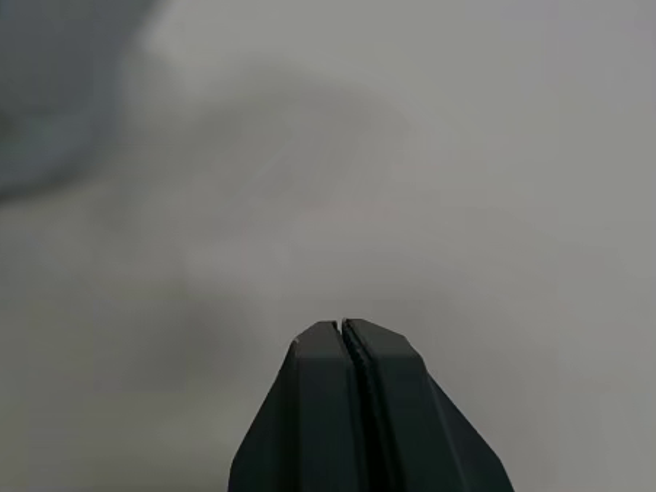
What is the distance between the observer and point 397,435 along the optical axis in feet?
0.208

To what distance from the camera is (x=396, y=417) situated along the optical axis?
0.215 feet

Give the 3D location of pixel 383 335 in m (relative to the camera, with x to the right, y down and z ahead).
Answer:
(0.008, 0.013, 0.082)

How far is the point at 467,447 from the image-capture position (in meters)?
0.066

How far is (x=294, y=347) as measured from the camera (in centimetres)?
7.8

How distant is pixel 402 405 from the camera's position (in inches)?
2.64

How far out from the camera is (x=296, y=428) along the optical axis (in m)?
0.064

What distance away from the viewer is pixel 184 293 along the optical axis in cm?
14.5

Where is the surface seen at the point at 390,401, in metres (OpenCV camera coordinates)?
(0.007, 0.018, 0.067)

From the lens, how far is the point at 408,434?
0.210 feet

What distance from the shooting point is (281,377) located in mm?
75

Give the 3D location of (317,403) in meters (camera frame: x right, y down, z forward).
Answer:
(-0.001, 0.018, 0.067)
